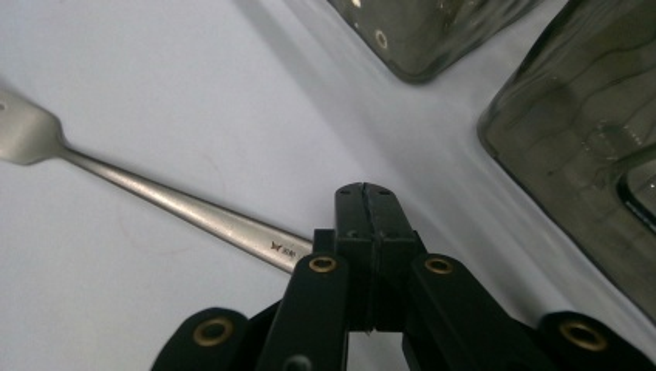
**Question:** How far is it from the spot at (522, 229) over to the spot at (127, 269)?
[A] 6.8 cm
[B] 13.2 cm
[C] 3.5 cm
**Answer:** B

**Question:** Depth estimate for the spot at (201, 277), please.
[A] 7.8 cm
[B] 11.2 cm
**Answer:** B

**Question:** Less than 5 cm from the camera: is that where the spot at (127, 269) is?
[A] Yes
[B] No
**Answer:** B

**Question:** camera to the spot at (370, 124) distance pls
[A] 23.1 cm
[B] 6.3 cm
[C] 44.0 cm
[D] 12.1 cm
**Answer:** D

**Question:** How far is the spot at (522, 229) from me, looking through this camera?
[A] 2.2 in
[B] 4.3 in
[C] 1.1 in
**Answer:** B

